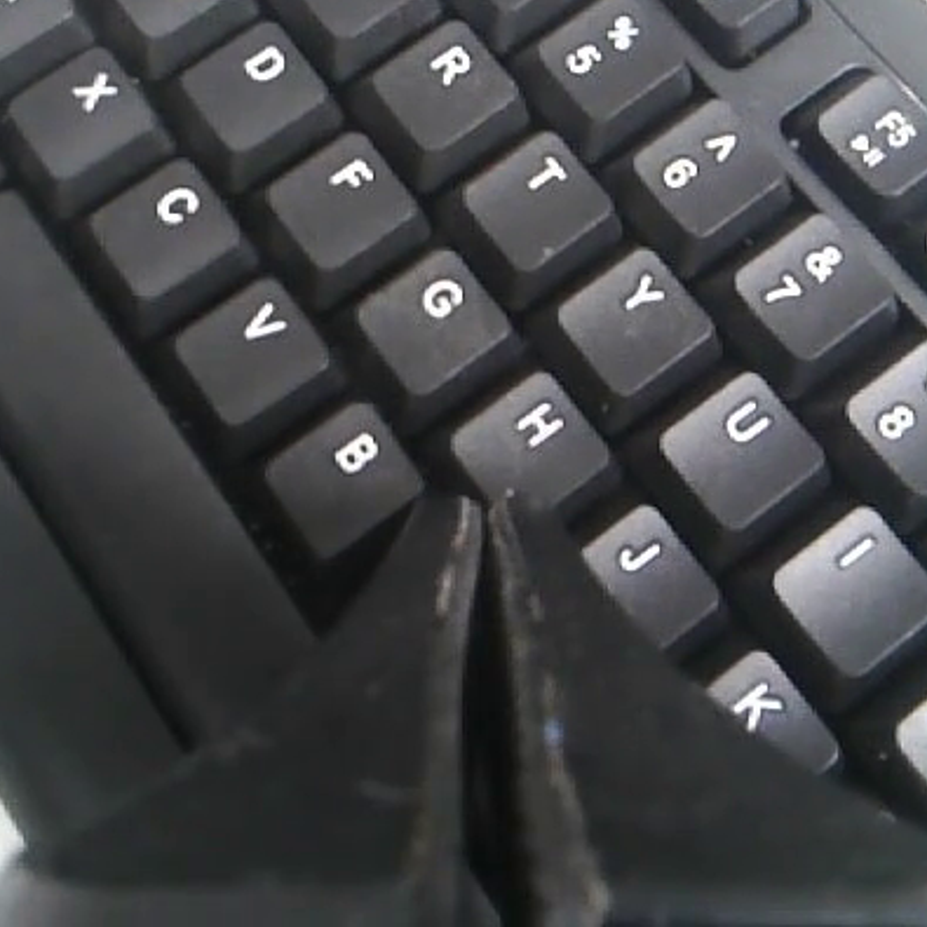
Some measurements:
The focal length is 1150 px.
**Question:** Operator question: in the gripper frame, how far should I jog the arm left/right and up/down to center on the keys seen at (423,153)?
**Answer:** Left 0.7 cm, then up 4.3 cm

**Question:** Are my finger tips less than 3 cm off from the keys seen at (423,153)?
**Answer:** No

